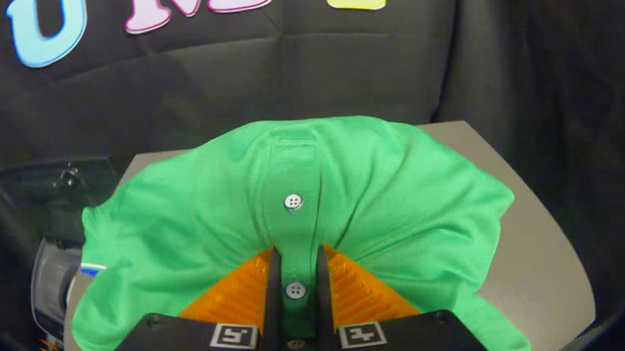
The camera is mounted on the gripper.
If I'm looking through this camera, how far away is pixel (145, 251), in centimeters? 13.3 centimeters
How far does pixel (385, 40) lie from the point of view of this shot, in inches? 24.2 inches
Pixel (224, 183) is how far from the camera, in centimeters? 17.4 centimeters
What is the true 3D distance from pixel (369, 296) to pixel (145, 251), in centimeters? 12.6 centimeters
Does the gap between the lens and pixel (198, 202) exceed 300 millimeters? no
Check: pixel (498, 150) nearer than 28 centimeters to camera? no
